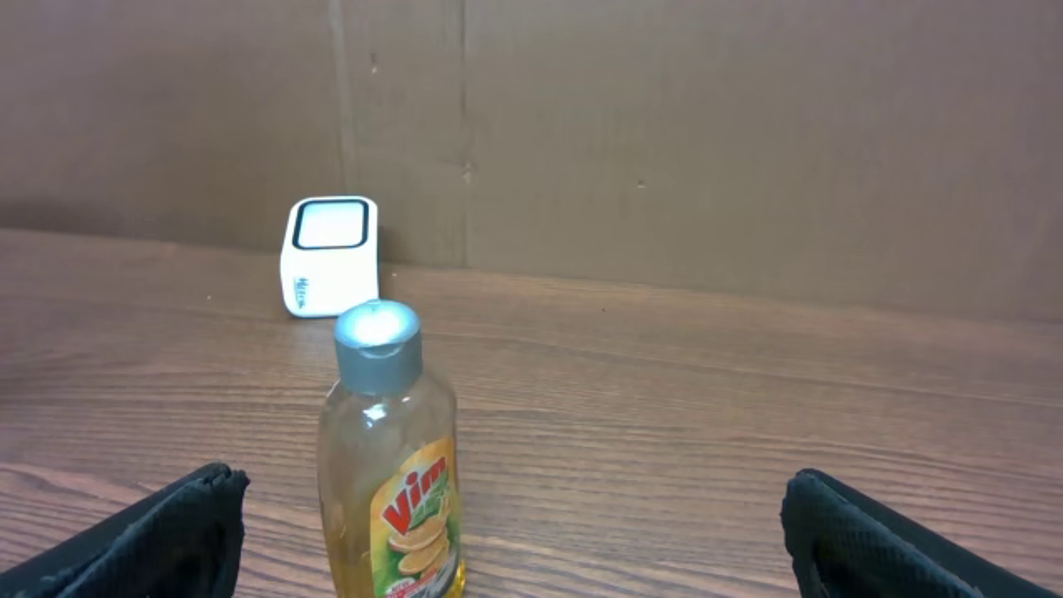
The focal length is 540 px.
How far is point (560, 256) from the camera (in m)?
0.63
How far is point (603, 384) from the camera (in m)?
0.44
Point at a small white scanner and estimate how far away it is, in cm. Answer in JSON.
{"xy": [329, 238], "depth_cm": 53.4}
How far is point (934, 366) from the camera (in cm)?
48.5
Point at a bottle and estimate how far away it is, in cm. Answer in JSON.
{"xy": [386, 431], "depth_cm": 19.7}
